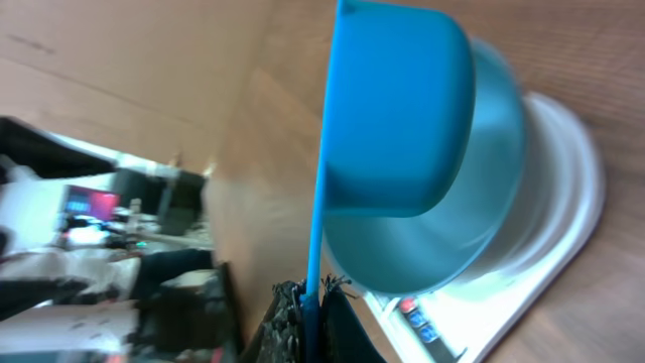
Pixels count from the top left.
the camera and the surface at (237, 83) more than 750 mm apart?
yes
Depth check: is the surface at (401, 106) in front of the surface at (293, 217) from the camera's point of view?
yes
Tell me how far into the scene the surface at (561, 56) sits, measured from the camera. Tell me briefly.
Roughly 239 mm.
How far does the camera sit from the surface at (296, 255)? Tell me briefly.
It's about 475 mm away.
